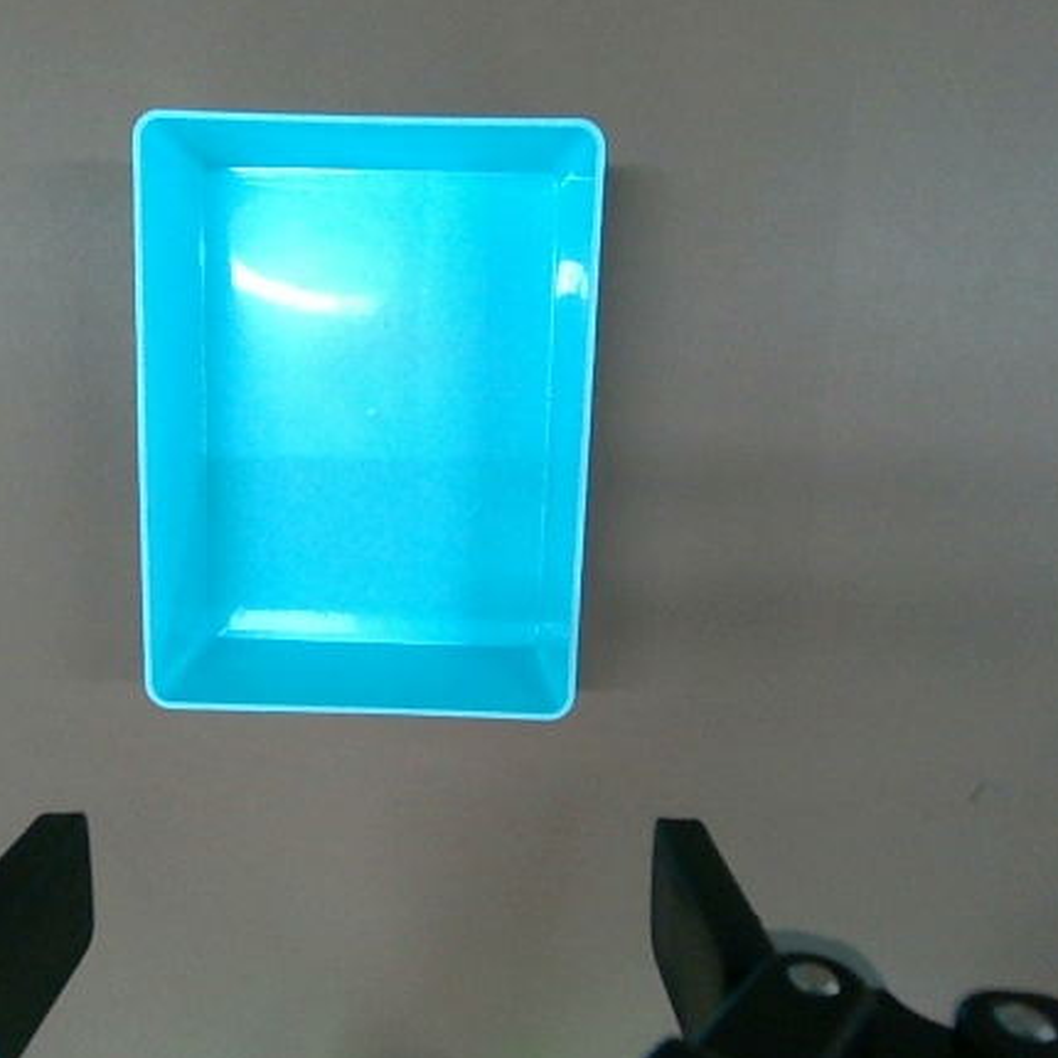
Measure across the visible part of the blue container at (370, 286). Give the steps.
Physical span ≈ 32.5 cm
Opposite edges: (356, 711), (371, 118)
Span in the image = √((371 − 356)² + (711 − 118)²) = 593 px
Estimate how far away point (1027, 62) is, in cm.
57.1
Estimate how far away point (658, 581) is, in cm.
62.5
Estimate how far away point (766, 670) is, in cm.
63.5
